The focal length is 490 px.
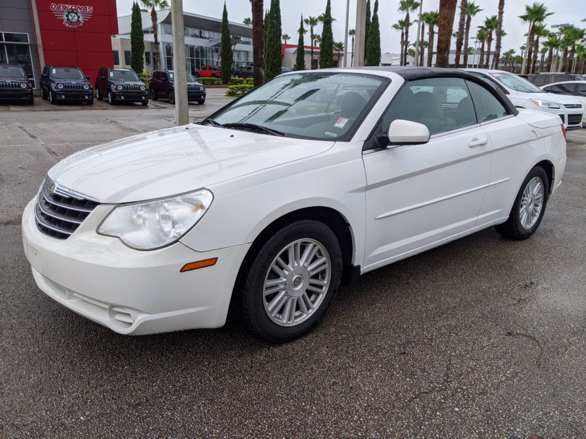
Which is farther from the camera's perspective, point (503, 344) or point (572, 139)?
point (572, 139)

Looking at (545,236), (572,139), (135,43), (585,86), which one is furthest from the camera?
(135,43)

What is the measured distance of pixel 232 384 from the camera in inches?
101

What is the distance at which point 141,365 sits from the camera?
271 centimetres

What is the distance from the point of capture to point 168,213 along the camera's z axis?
241 cm

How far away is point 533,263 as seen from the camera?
14.1ft

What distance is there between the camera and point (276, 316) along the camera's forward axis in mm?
2848

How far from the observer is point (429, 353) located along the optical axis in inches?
113

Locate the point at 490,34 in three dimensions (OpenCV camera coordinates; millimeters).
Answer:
(22856, -21418, 57000)

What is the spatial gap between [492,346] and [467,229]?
126 centimetres

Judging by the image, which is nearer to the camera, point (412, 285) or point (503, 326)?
point (503, 326)

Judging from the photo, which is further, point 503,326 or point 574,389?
point 503,326

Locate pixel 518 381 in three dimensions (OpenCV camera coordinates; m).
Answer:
(1.19, 0.86, 2.61)

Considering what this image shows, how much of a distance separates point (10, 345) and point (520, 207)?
421cm

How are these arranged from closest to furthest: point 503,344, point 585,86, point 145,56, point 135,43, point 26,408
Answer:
1. point 26,408
2. point 503,344
3. point 585,86
4. point 135,43
5. point 145,56

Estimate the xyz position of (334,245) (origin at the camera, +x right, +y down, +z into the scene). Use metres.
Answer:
(0.25, 0.16, 3.00)

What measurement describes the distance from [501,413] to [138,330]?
180cm

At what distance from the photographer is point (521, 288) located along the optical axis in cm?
379

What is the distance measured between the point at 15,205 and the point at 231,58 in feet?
143

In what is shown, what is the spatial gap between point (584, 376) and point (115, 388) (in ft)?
8.13

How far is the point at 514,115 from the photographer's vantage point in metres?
4.45

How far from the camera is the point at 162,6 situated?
5488 centimetres

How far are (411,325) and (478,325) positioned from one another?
437mm
